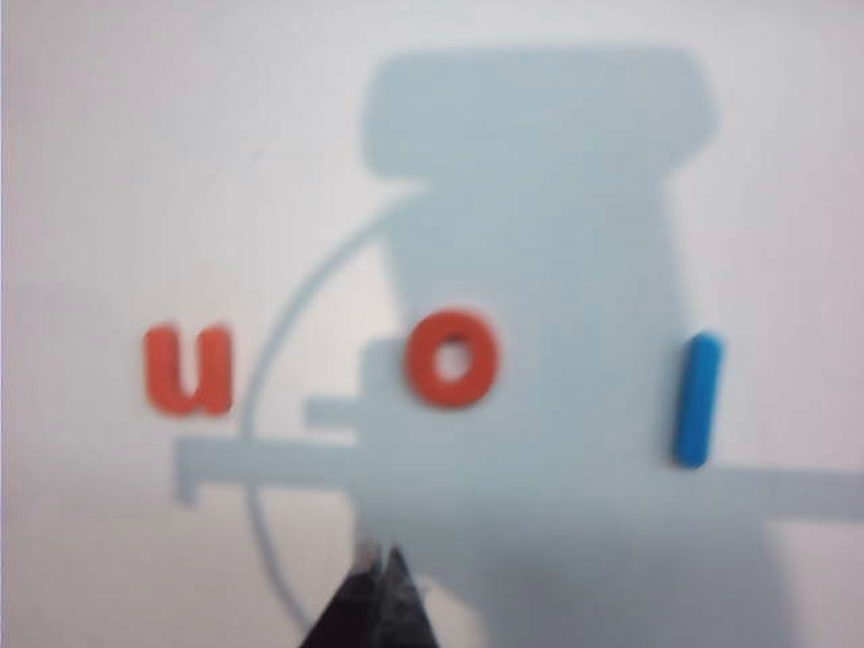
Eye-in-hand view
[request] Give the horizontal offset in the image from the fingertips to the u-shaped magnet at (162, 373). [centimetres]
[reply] Left 6.7 centimetres
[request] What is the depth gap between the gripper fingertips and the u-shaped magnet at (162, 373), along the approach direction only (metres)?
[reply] 0.070 metres
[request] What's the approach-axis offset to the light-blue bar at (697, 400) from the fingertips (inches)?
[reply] 2.3 inches
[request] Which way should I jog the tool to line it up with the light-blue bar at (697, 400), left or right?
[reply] Right
